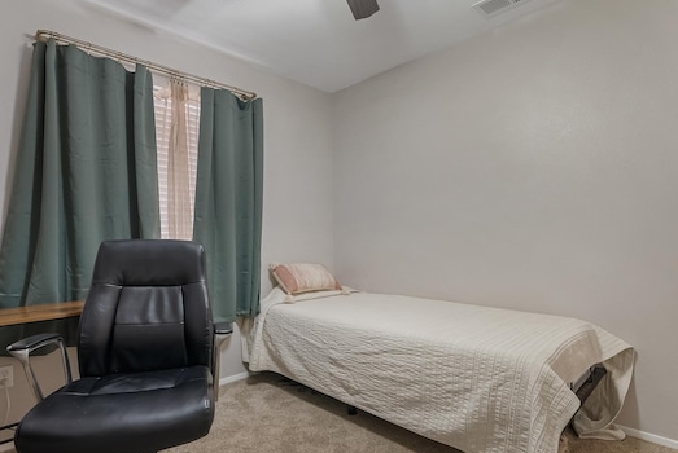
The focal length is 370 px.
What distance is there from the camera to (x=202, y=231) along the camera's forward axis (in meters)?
2.51

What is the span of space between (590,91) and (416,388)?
1.94 m

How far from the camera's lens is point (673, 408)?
198 cm

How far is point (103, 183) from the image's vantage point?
208 centimetres

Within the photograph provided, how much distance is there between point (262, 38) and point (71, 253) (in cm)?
187

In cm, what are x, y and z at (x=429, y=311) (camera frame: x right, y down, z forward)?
(57, 54, 238)

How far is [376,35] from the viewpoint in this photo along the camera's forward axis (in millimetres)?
2646

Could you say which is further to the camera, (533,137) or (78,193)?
(533,137)

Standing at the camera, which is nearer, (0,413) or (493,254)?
(0,413)

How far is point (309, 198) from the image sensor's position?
337 cm

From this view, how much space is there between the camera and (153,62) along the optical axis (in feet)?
7.87

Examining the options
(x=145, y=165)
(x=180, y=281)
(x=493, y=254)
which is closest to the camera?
(x=180, y=281)

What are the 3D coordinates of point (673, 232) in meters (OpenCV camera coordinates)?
(1.69, 0.03, 2.01)

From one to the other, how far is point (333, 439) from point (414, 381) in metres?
0.58

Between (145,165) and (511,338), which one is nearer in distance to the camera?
(511,338)

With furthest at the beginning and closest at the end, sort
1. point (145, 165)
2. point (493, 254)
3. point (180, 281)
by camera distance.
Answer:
point (493, 254)
point (145, 165)
point (180, 281)

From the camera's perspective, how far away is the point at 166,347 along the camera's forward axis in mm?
1620

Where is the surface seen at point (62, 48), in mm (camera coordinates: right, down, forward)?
(-1498, -964, 1932)

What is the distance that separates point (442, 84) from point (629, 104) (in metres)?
1.15

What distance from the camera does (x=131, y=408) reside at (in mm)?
1174

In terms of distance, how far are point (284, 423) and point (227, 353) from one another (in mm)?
833

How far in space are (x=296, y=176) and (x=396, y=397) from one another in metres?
2.01

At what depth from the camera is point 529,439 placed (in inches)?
58.5
